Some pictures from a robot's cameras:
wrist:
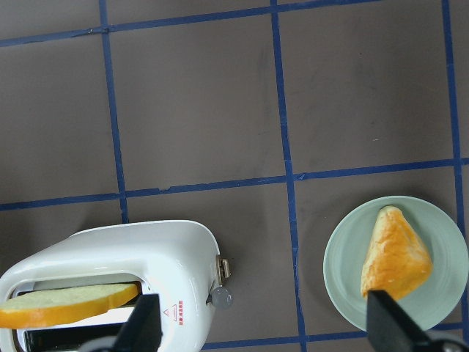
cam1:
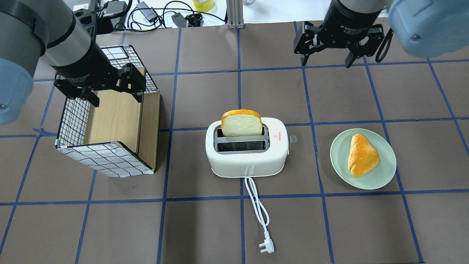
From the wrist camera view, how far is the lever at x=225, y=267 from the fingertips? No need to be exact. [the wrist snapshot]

Around 303 millimeters

